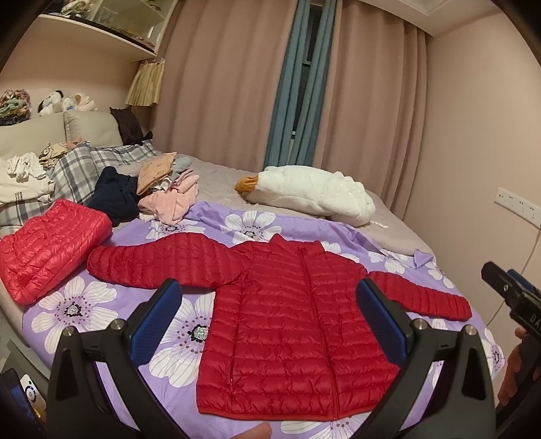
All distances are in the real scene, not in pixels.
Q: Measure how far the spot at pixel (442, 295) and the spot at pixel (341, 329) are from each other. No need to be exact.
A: 43 cm.
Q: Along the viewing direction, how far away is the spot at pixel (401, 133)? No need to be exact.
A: 137 cm.
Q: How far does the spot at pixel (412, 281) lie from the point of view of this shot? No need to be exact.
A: 56 cm.
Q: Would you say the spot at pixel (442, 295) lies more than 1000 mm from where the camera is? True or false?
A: False.
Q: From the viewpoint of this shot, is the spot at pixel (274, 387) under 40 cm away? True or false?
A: True.
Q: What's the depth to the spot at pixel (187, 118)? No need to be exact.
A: 141 cm.
